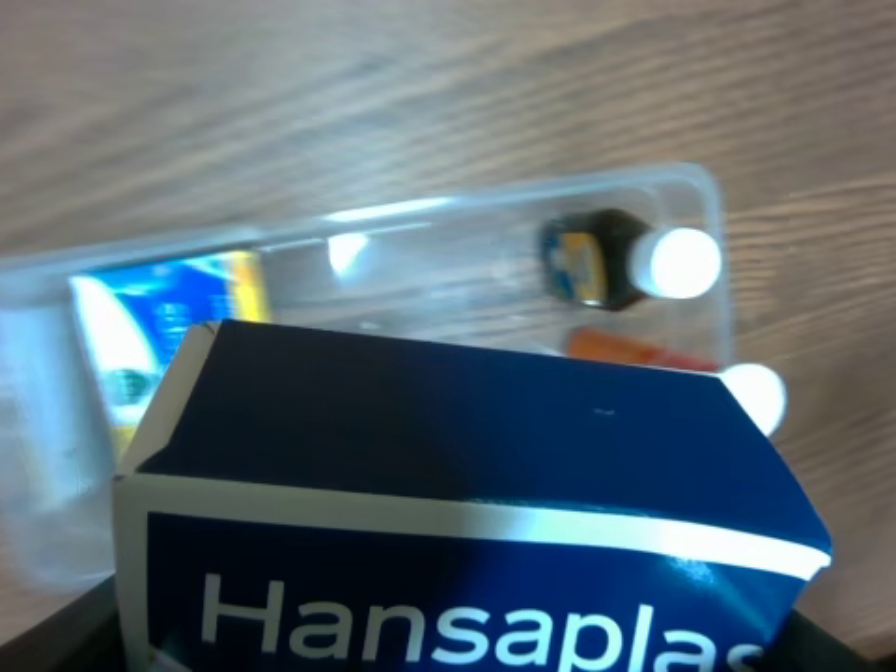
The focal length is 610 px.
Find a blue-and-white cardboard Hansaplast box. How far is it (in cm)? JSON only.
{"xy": [407, 504], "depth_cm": 5.6}
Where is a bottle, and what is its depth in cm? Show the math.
Pixel: (620, 262)
Edge pixels: (631, 215), (631, 303)
Size in pixels = 303 - 215 = 88 px
Real size ~ 4.2 cm
Distance = focal length * real size / size in pixels = 610 * 4.2 / 88 = 29.1 cm
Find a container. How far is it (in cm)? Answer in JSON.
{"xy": [413, 269], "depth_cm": 34.9}
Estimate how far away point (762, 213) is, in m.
0.392
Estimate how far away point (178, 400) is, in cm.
6.5
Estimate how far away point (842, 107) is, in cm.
39.4
